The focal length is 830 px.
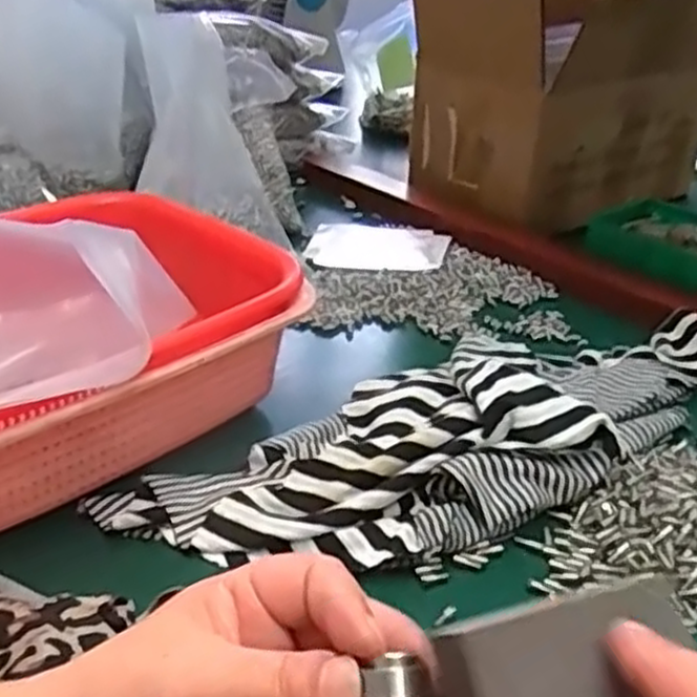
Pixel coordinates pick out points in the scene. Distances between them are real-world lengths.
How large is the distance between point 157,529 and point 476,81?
535 millimetres

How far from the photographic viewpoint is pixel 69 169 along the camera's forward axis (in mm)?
695

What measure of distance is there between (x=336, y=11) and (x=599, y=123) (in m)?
0.584

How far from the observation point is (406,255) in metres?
0.719

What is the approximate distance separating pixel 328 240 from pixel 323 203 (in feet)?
0.420

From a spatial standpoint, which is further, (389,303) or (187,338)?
(389,303)

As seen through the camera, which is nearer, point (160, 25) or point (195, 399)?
point (195, 399)

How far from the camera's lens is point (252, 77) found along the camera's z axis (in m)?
0.806

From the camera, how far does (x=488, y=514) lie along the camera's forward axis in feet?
1.346

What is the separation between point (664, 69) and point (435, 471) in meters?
0.539

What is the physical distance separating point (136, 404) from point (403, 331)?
0.263m

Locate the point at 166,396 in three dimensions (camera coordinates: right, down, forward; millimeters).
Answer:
(-96, 25, 432)

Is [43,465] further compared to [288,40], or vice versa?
[288,40]

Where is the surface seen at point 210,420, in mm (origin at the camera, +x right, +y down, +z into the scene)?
(-79, 41, 473)

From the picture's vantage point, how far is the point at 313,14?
46.96 inches

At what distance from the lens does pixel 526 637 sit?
0.217 m

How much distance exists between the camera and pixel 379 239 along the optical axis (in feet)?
2.518

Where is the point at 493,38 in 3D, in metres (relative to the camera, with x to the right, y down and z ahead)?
(0.129, -0.276, 0.740)

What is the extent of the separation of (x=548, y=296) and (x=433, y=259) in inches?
3.95

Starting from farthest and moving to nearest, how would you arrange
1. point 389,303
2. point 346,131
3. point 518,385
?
point 346,131
point 389,303
point 518,385

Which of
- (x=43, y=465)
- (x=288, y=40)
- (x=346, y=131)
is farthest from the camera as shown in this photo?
(x=346, y=131)

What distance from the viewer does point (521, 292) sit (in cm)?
68.3

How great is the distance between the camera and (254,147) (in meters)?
0.778
